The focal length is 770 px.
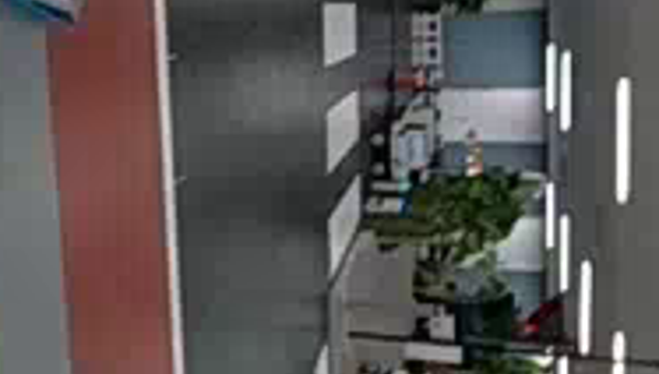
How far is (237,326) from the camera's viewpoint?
4.155 m

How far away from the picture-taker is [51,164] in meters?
2.186

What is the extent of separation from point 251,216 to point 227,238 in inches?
19.76

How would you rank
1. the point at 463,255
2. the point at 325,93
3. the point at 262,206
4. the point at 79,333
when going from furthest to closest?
the point at 463,255
the point at 325,93
the point at 262,206
the point at 79,333

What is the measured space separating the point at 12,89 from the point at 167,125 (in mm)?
1150

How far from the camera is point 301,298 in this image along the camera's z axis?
572.2cm

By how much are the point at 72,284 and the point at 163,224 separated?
30.31 inches

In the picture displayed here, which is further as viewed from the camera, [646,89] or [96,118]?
[646,89]

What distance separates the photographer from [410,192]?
958.8 centimetres

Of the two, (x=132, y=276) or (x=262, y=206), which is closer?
(x=132, y=276)

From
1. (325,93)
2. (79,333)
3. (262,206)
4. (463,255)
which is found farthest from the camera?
(463,255)

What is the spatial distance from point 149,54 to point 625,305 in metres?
6.858

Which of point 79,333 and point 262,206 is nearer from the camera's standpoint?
point 79,333

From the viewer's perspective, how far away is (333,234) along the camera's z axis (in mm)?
7025

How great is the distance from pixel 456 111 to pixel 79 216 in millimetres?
13236

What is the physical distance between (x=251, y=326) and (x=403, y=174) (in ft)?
17.716

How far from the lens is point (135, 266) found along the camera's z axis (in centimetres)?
282.5

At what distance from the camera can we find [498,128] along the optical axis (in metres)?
14.999

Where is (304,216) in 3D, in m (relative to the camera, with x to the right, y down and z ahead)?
(-0.204, 0.216, 5.801)

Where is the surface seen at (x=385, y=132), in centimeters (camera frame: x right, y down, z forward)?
(70.8, -74.3, 1047.1)

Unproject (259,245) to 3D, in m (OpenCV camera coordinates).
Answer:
(-0.427, 0.338, 4.557)

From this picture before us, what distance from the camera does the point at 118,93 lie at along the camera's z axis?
2.626 meters

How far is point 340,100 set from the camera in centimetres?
727.4
